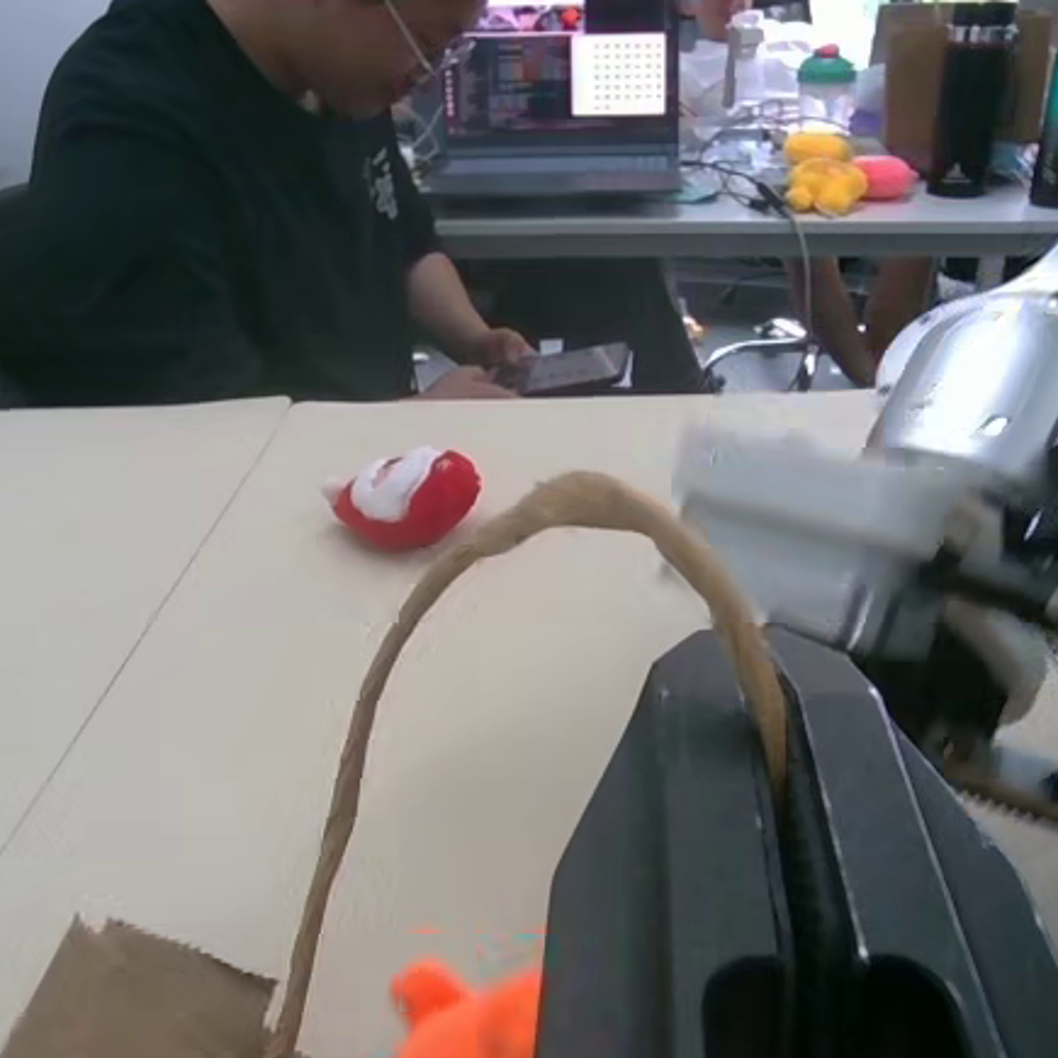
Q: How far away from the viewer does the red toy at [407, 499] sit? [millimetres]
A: Around 508 mm
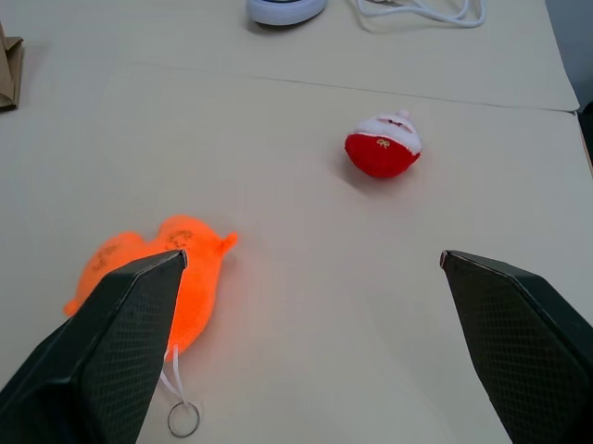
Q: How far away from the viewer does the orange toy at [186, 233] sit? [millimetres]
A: Around 225 mm
